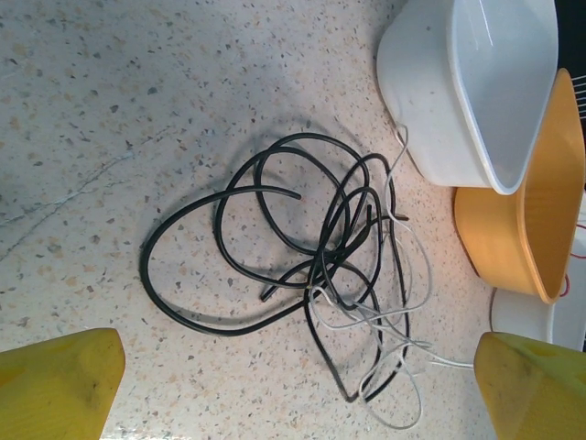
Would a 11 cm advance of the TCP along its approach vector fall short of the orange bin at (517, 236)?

yes

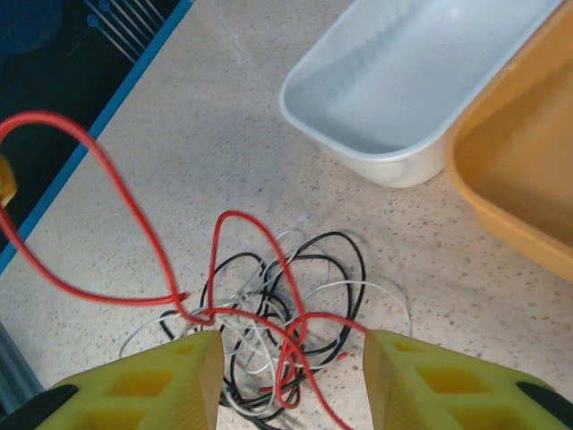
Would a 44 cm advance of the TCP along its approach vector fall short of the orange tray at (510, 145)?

no

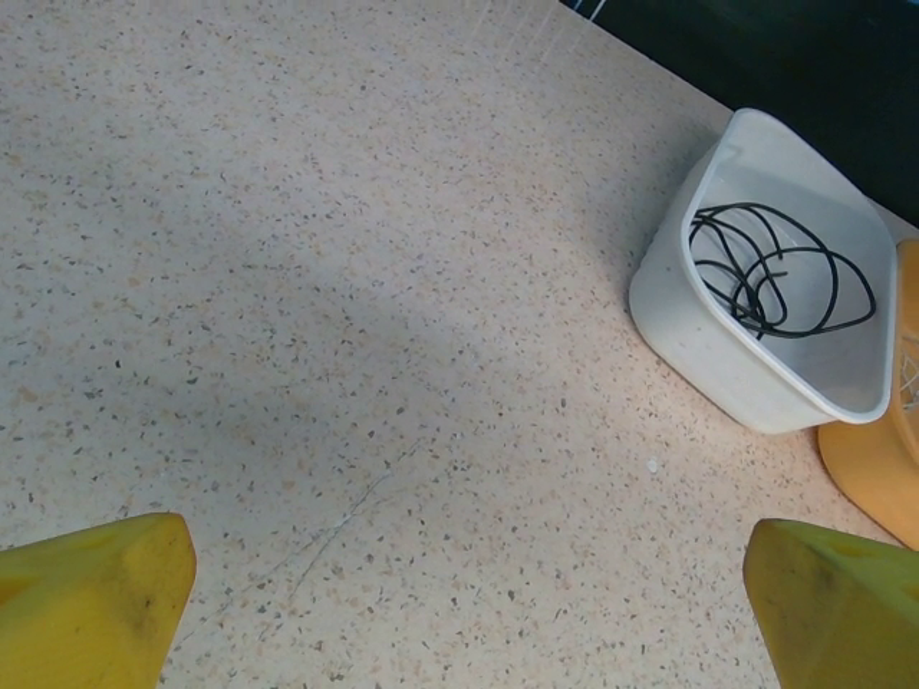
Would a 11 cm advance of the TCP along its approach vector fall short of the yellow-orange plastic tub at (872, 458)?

yes

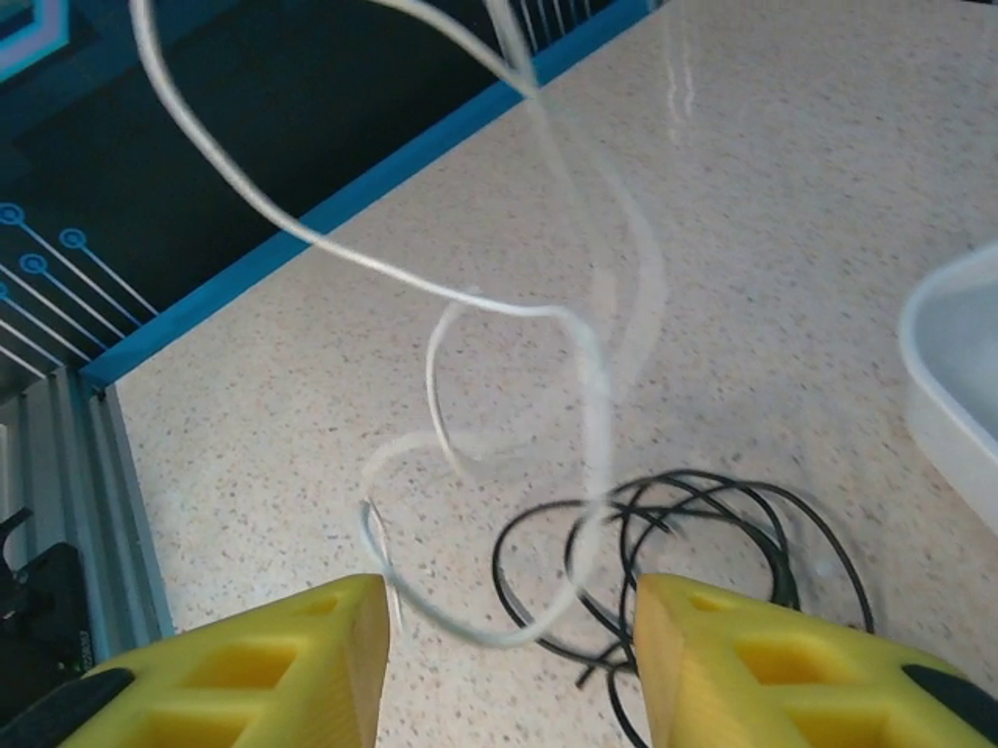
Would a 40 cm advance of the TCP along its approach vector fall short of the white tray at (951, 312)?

no

